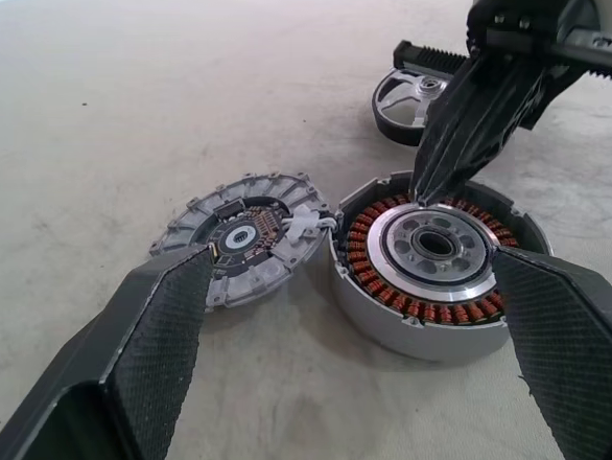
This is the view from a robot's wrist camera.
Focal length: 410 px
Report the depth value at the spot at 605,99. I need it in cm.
30.5
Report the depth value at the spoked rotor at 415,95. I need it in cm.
26.5
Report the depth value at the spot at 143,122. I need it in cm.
29.3
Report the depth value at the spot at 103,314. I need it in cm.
6.9
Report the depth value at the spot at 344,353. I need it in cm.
16.1
